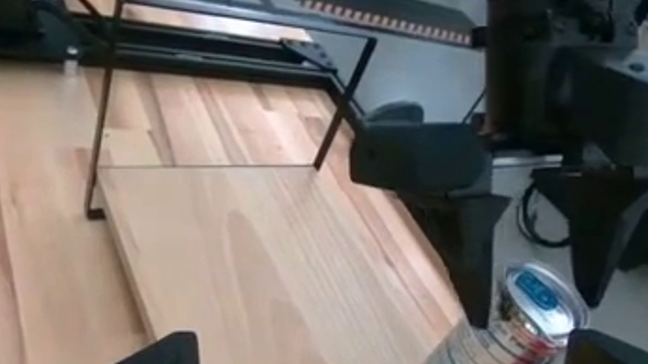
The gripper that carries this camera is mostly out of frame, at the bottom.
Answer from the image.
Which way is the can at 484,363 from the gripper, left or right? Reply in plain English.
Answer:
Relative to the gripper, the can at 484,363 is on the right.
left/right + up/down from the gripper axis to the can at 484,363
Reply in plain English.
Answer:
To center the can at 484,363 on the tool axis, the gripper moves 71 mm to the right and 117 mm down.
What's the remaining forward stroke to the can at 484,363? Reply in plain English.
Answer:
Along the gripper's pointing direction, the can at 484,363 lies ahead of the fingertips by 189 mm.
